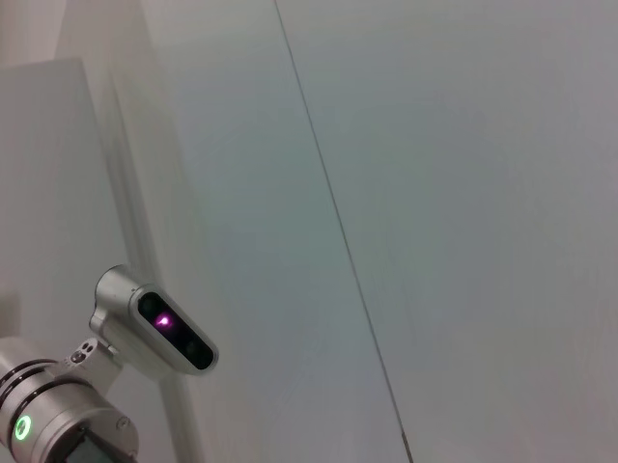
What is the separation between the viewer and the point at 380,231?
0.571 metres

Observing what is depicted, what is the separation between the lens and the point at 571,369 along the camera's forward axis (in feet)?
1.396

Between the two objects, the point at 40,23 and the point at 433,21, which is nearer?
the point at 433,21

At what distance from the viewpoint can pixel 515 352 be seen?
46.2 cm

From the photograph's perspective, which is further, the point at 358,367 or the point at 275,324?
the point at 275,324

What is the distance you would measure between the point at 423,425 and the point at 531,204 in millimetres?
255

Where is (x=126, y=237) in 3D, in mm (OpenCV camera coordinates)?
(-444, 9, 1373)

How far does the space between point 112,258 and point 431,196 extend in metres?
1.021

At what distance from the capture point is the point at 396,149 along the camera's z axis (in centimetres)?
53.3

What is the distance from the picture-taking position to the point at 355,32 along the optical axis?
554 mm

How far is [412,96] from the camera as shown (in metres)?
0.506

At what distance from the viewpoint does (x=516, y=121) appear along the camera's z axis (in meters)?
0.427

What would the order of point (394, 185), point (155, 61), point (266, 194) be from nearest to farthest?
point (394, 185) → point (266, 194) → point (155, 61)

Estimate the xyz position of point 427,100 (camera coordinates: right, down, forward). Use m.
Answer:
(0.094, -0.112, 0.493)

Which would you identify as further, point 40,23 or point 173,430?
point 40,23

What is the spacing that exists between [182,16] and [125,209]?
2.040ft

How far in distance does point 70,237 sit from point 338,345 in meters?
0.892

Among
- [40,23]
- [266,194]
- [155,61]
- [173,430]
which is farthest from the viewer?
[40,23]

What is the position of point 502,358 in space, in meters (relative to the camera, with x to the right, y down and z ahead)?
(0.150, 0.100, 0.473)

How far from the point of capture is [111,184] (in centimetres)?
136.5

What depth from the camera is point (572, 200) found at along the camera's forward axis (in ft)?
1.318

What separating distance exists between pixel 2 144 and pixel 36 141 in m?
0.071

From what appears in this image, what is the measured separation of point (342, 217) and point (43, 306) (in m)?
0.949
